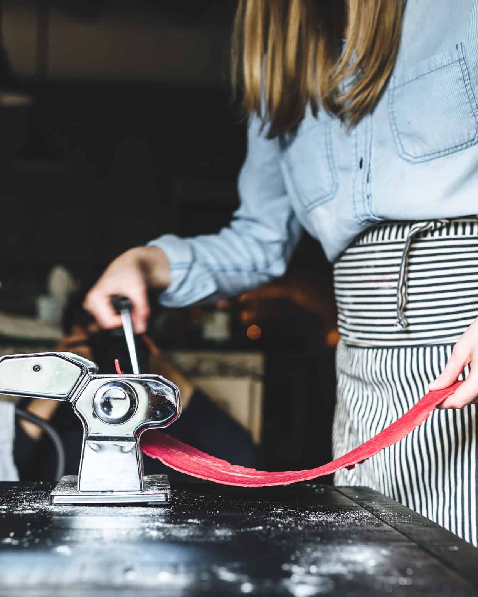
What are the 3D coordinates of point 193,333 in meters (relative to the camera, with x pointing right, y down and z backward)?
(-0.30, 0.23, -4.14)

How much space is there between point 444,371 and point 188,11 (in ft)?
11.4

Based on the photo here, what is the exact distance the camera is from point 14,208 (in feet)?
15.6

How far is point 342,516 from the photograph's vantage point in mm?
565

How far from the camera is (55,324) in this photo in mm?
3250

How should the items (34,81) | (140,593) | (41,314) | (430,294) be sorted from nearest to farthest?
(140,593) < (430,294) < (41,314) < (34,81)

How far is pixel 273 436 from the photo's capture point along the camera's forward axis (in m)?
3.81

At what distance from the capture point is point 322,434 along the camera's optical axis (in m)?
3.83

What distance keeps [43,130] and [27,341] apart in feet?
7.81

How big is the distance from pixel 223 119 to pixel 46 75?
134cm

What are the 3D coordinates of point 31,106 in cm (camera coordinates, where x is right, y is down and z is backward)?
(-154, -143, -462)

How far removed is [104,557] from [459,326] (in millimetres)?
505

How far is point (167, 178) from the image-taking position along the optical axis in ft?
16.0

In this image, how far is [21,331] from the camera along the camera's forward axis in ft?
9.15

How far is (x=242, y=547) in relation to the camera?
1.52ft

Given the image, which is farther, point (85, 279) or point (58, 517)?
point (85, 279)

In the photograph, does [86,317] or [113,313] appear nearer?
[113,313]

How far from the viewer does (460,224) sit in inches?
29.8

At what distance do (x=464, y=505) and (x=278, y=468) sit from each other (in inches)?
113

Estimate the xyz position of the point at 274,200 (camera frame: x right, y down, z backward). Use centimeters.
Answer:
(6, -17, -105)

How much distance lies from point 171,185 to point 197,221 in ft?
1.15

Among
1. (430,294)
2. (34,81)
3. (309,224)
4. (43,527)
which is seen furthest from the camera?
(34,81)

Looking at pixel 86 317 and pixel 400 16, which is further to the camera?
pixel 86 317
